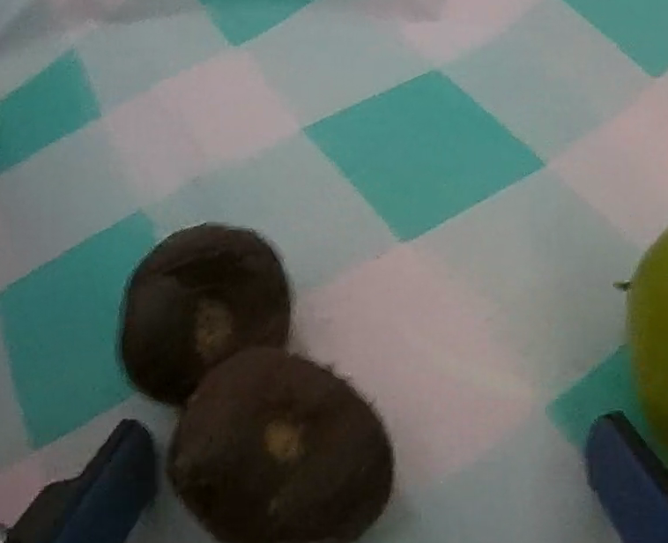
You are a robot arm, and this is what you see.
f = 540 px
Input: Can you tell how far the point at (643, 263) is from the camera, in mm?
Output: Around 98 millimetres.
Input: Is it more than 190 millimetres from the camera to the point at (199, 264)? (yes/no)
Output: no
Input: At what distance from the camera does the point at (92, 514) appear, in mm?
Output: About 82 millimetres from the camera.
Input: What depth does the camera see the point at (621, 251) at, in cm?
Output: About 13.1 centimetres.
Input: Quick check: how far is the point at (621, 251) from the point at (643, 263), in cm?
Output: About 3.7 centimetres, straight-line.
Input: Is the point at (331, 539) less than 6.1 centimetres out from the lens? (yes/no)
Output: no
